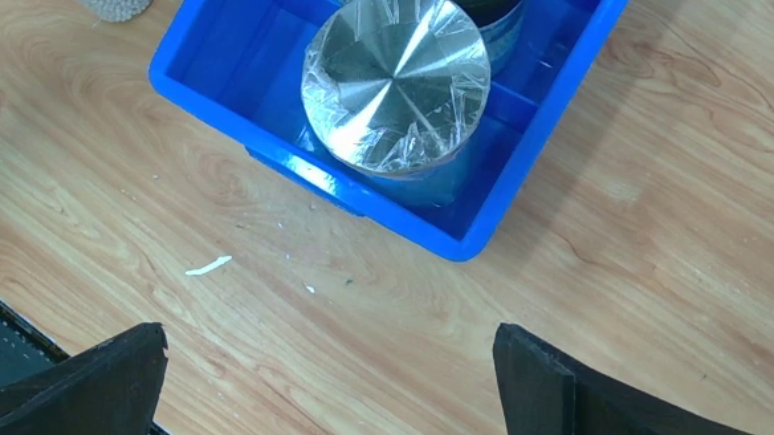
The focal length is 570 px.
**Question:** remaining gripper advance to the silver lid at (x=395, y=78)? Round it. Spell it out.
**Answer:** ten centimetres

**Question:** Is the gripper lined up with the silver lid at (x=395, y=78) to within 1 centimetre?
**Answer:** no

